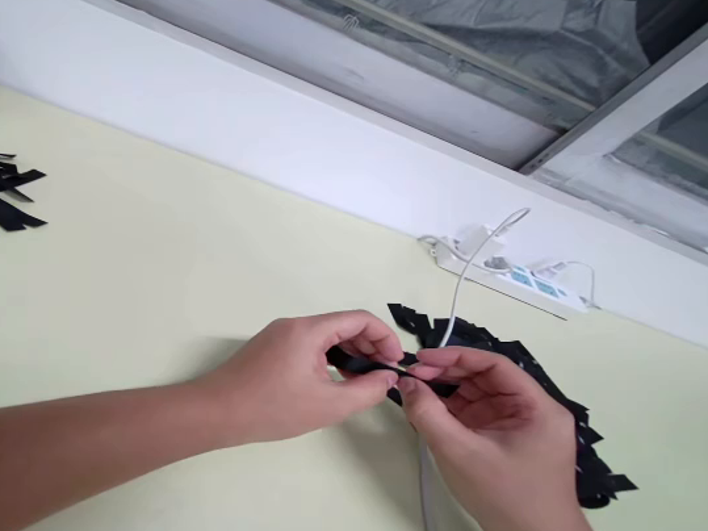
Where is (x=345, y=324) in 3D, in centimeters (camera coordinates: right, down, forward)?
(-0.7, 4.5, 24.6)

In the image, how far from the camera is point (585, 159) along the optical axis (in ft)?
2.086

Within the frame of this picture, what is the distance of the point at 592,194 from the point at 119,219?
63.4 centimetres

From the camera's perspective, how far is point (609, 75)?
2.456 feet

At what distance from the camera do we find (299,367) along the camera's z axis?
0.738ft

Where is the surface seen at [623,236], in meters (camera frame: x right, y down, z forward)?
(0.356, -0.052, 0.676)

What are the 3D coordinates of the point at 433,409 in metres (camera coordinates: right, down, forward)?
(0.041, 0.108, 0.250)

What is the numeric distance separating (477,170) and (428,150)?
0.073 metres

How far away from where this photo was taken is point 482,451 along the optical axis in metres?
0.232

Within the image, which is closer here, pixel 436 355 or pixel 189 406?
pixel 189 406

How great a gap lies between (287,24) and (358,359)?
0.528 metres

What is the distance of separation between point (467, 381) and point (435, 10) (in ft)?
2.346

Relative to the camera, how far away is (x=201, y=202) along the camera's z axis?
0.415 metres

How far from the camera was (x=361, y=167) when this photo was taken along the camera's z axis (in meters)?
0.565

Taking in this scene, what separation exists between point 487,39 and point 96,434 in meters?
0.857

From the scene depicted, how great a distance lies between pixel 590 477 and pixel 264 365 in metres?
0.352

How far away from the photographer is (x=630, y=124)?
0.597m

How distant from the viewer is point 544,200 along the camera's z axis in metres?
0.608

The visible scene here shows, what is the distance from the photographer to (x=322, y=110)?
50.2 cm
